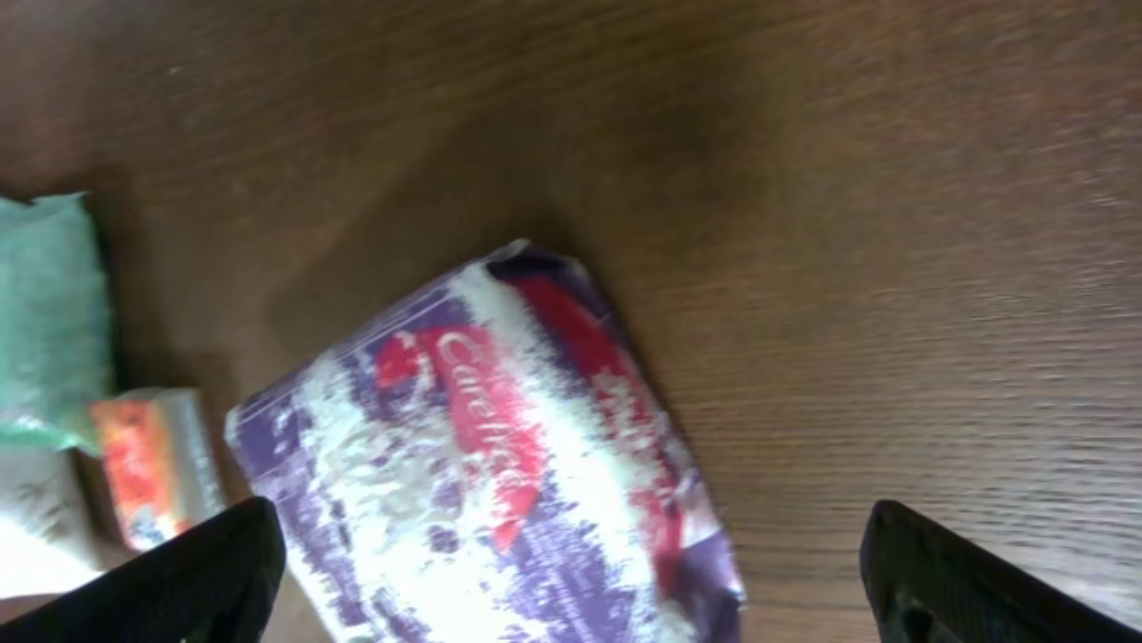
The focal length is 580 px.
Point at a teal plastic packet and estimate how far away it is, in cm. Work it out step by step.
Location: (54, 284)
Edge pixels: (56, 197), (56, 447)
Span in the image = 447 - 197 = 250 px
Actual span: about 11.4 cm
Distance = focal length * actual span / span in the image = 580 * 11.4 / 250 = 26.4 cm
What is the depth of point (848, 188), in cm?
15.2
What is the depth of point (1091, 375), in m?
0.14
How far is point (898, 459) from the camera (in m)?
0.16
